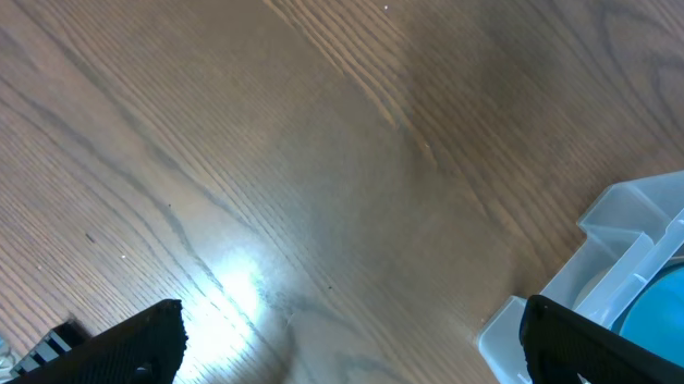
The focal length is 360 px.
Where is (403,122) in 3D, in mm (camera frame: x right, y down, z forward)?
(65, -74, 377)

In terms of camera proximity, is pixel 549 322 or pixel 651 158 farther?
pixel 651 158

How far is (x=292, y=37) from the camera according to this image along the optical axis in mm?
378

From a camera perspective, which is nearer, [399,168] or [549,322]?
[549,322]

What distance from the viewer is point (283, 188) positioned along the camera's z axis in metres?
0.374

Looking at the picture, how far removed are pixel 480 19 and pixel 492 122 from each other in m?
0.114

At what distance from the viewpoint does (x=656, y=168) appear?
1.233 ft

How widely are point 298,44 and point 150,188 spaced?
220 mm

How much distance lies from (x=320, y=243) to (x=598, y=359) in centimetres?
31.6

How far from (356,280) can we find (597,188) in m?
0.278

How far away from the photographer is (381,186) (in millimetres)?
375

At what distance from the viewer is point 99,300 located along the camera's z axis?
371 mm

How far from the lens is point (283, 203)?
1.227 feet

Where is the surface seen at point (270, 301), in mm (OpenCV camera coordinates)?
(-75, 115, 371)

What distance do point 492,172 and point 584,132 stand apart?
0.362ft

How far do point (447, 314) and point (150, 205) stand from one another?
0.334m

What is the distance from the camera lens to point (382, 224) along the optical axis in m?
0.374

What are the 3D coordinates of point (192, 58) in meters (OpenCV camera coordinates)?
(-0.160, -0.143, 0.377)

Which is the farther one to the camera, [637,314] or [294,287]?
[294,287]

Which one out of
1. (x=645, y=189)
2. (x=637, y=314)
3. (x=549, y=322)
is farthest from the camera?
(x=645, y=189)

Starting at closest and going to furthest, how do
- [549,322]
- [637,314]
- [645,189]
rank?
1. [549,322]
2. [637,314]
3. [645,189]

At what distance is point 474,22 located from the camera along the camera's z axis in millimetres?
379

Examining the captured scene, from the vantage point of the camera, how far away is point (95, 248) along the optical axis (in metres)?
0.373
